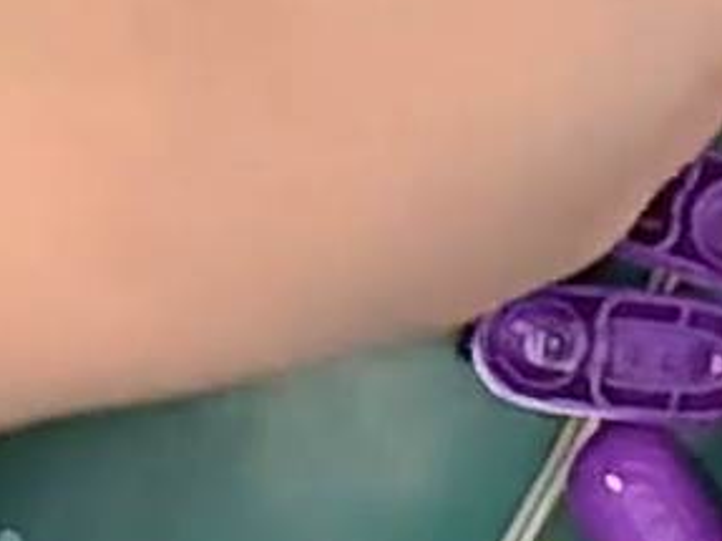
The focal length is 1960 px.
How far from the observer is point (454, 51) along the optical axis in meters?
0.164

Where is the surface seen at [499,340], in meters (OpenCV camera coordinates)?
(0.017, 0.009, 0.239)

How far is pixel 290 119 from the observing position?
6.38 inches

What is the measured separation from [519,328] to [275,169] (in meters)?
0.081

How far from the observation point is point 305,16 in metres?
0.161

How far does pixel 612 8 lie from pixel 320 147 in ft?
0.089

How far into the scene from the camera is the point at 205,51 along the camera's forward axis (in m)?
0.160

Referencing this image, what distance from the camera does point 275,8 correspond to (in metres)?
0.161

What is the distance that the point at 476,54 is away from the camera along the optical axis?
0.165m

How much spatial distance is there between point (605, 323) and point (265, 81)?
0.288 ft

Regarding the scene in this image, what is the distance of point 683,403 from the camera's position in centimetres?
24.0

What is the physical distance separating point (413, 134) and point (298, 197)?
0.037 feet

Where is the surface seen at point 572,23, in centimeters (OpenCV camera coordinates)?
(1.8, -2.1, 16.5)

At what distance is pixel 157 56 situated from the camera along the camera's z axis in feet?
0.523

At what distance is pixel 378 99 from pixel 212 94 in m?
0.014

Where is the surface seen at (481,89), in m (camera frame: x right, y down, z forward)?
(0.010, -0.015, 0.166)

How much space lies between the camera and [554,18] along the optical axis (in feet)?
0.541
